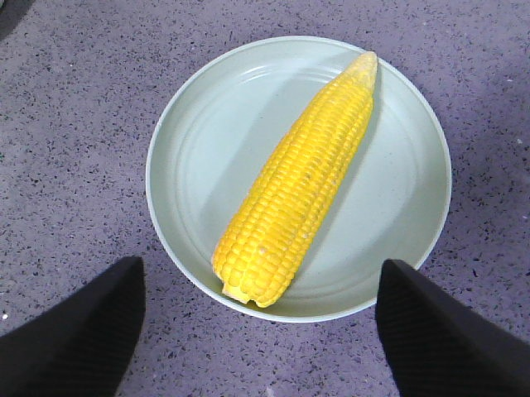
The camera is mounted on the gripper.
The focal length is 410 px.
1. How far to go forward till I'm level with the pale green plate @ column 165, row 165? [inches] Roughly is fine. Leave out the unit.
6
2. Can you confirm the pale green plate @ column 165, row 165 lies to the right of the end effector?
No.
